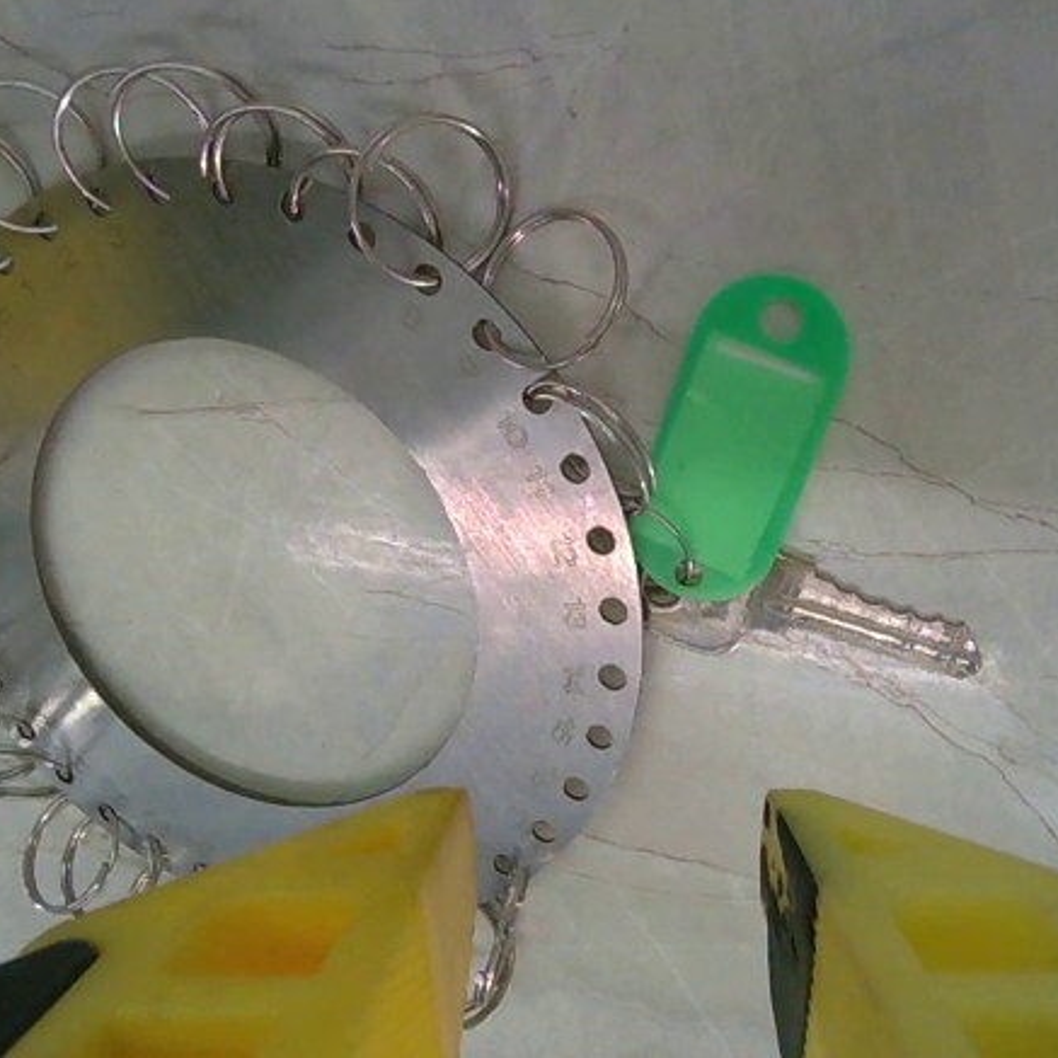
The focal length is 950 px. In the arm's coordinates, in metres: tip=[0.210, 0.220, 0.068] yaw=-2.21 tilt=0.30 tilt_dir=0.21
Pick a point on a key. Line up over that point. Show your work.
Key: pixel (797, 604)
Spot straight below the gripper: (698, 609)
Offset right in the image ~ 0.015 m
Offset up in the image ~ 0.002 m
Image right, in the arm's axes = (cos(yaw), sin(yaw)) = (cos(-2.21), sin(-2.21)) = (-0.597, -0.803)
Image up, in the arm's axes = (-sin(yaw), cos(yaw)) = (0.803, -0.597)
Move = offset right * image right + offset up * image up = 0.015 * (-0.597, -0.803) + 0.002 * (0.803, -0.597) = (-0.007, -0.013) m
Goal = tip + move = (0.210, 0.220) + (-0.007, -0.013) = (0.203, 0.207) m
Distance to move = sqrt((-0.007)**2 + (-0.013)**2) = 0.015 m
Lined up before the move (within 0.02 m)? 0.015 < 0.02, so yes
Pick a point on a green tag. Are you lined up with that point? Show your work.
Green tag: pixel (766, 369)
Spot straight below the gripper: (698, 609)
Offset right in the image ~ 0.009 m
Offset up in the image ~ 0.038 m
Image right, in the arm's axes = (cos(yaw), sin(yaw)) = (cos(-2.21), sin(-2.21)) = (-0.597, -0.803)
Image up, in the arm's axes = (-sin(yaw), cos(yaw)) = (0.803, -0.597)
Move = offset right * image right + offset up * image up = 0.009 * (-0.597, -0.803) + 0.038 * (0.803, -0.597) = (0.025, -0.030) m
Goal = tip + move = (0.210, 0.220) + (0.025, -0.030) = (0.235, 0.190) m
Distance to move = sqrt(0.025**2 + (-0.030)**2) = 0.039 m
Lined up (within 0.02 m)? 0.039 >= 0.02, so no
